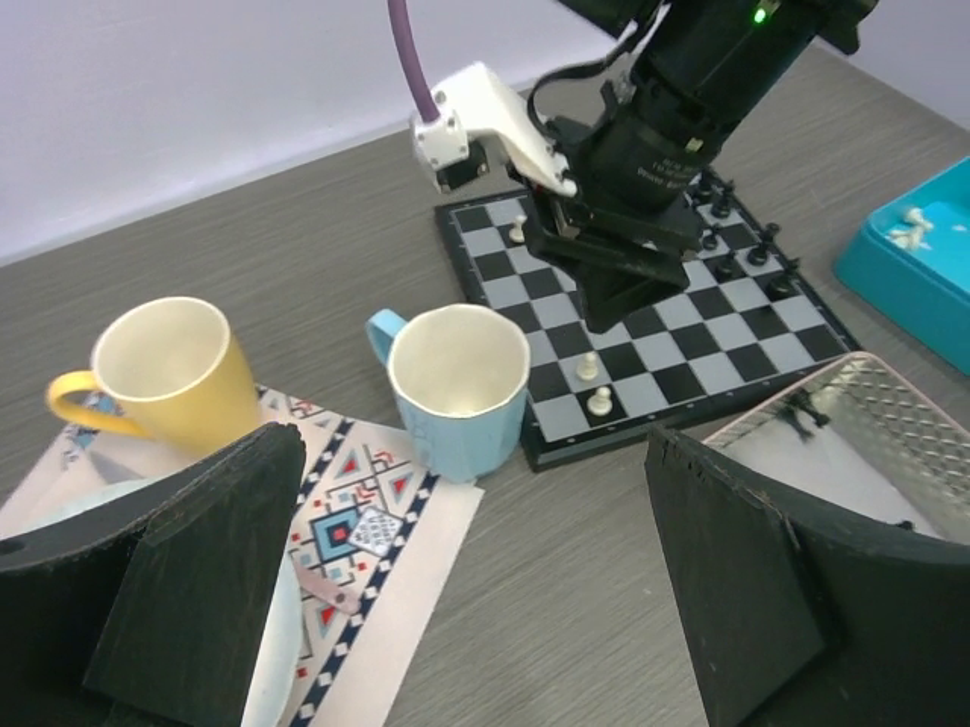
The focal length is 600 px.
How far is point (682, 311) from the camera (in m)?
0.489
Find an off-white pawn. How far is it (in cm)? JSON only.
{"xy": [597, 405], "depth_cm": 42.9}
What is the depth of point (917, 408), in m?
0.410
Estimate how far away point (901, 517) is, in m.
0.404
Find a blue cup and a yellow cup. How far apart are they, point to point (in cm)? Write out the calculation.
Blue cup: at (456, 359), depth ≈ 40.3 cm
Yellow cup: at (170, 362), depth ≈ 41.1 cm
Difference in the image plane ≈ 20.0 cm
Depth difference = 41.1 - 40.3 = 0.8 cm
Distance = sqrt(difference in the image plane^2 + depth difference^2) = sqrt(20.0^2 + 0.8^2) = 20.0 cm
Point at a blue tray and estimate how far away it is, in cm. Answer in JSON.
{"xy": [917, 287], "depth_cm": 47.2}
